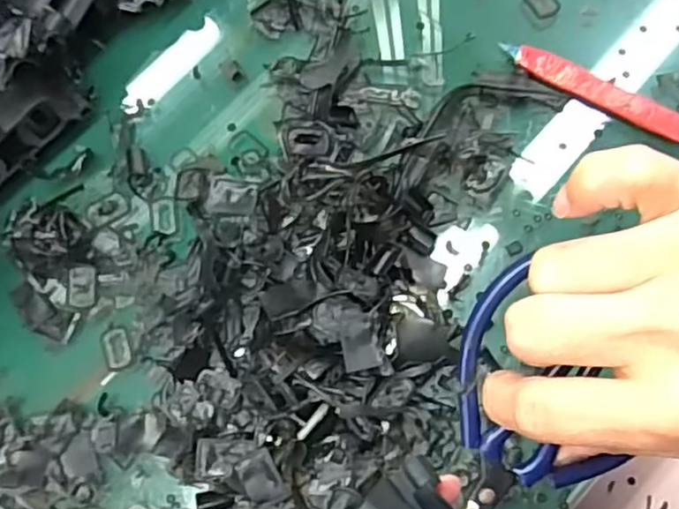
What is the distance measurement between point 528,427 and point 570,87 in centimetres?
26.5

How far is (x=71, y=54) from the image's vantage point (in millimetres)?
438

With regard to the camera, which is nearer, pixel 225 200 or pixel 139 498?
pixel 139 498

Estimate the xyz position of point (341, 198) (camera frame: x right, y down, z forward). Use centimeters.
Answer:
(0.2, -3.0, 38.9)

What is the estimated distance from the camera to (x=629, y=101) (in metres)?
0.386

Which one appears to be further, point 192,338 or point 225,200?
point 225,200

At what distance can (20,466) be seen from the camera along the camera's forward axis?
37.6cm

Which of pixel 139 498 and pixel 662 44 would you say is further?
pixel 662 44

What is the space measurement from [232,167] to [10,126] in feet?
0.390

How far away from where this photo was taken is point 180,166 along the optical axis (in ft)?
1.373

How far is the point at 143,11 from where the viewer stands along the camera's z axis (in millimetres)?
451

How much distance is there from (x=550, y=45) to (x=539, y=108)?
0.147 feet

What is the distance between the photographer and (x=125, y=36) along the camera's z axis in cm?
45.7

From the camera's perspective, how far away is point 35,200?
1.379 feet

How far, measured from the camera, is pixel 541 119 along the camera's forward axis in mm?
404

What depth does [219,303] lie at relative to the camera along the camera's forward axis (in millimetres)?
373

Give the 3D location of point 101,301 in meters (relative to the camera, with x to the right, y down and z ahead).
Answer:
(-0.130, 0.027, 0.401)

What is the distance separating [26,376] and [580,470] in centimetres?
30.6

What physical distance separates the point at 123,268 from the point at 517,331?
271mm

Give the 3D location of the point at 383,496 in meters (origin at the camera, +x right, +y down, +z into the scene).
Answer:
(0.017, 0.091, 0.258)

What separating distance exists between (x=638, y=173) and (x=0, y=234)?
36.7 centimetres
